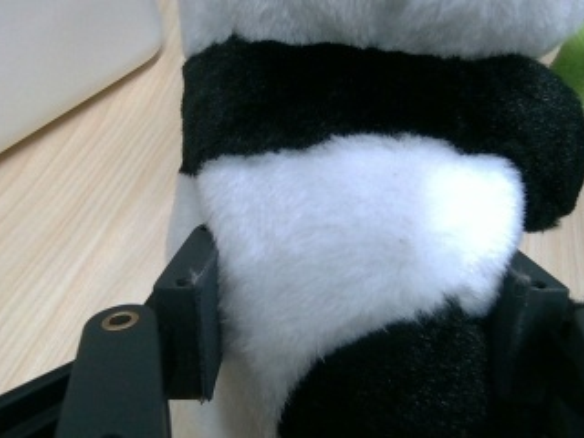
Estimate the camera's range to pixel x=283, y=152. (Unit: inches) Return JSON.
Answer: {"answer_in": 3.4}
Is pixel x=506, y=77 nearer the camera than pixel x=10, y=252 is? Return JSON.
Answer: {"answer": true}
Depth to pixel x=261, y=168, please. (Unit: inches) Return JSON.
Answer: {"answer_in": 3.4}
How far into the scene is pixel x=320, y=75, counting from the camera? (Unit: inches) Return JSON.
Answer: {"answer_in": 3.4}
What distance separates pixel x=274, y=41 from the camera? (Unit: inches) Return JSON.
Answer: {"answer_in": 3.5}
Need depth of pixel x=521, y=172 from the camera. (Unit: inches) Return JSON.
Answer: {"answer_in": 3.1}
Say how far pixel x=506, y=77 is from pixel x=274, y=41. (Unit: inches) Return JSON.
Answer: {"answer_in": 1.9}
